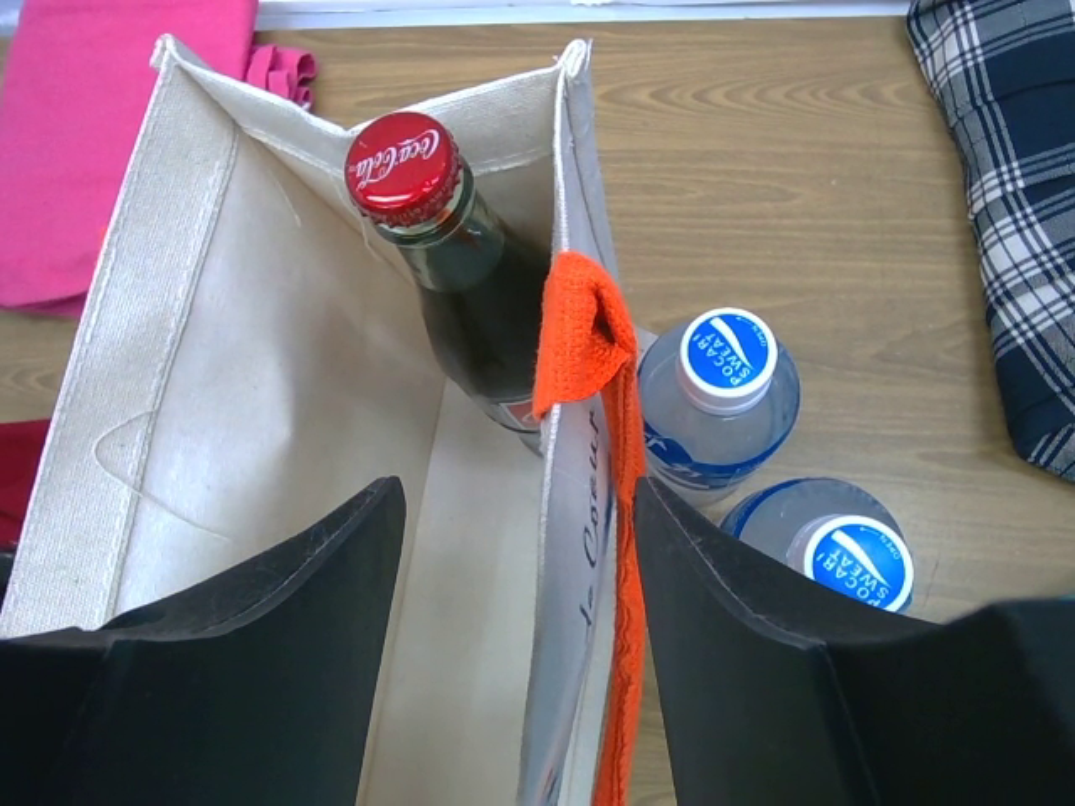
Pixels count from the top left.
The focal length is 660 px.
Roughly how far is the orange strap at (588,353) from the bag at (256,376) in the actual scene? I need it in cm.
~14.2 centimeters.

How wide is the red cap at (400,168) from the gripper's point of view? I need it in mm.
~27 millimeters.

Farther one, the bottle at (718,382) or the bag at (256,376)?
The bag.

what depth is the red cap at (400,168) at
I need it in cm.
~14.9 centimeters.

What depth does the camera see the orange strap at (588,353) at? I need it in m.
~0.158 meters.

